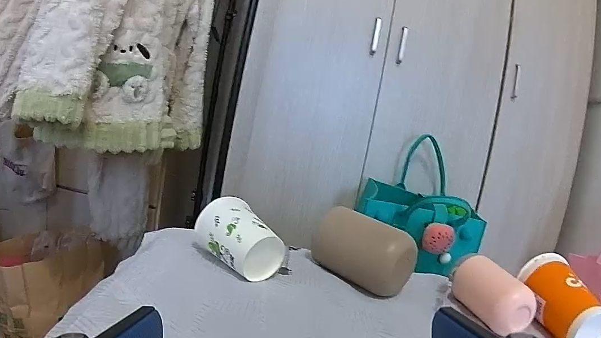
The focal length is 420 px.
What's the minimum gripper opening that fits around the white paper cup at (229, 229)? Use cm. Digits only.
5.8
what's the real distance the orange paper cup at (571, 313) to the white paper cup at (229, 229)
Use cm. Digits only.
38.1
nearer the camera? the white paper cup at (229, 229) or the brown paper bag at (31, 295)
white paper cup
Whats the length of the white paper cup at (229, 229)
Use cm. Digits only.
10.0
